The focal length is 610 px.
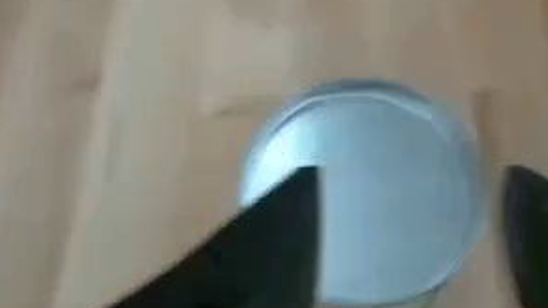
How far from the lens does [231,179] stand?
27.5 cm

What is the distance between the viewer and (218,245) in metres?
0.079

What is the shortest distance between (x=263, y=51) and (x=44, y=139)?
10.6 centimetres

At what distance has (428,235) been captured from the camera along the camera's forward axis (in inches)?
6.33

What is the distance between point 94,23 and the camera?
0.319 metres

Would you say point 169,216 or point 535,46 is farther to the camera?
point 535,46

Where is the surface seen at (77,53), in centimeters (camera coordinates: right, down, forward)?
(-9.3, -4.9, 31.1)

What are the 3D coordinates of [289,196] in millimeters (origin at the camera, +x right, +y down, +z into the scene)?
(3, 6, 93)

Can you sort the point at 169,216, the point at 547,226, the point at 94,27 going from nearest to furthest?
the point at 547,226 → the point at 169,216 → the point at 94,27

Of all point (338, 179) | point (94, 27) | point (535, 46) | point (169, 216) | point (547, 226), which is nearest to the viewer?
point (547, 226)

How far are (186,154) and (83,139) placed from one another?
4.7 cm

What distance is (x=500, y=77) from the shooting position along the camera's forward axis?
28.8 centimetres

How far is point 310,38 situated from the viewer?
0.306 m

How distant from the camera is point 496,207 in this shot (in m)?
0.259

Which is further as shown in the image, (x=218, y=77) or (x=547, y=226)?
(x=218, y=77)

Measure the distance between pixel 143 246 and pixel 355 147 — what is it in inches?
4.97

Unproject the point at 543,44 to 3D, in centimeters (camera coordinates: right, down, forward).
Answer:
(13.8, -5.6, 29.6)

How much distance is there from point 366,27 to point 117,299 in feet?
0.554

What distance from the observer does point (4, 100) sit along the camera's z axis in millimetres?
302

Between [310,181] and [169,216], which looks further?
[169,216]

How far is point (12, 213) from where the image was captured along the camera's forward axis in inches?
10.88

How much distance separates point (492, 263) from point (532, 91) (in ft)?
0.296
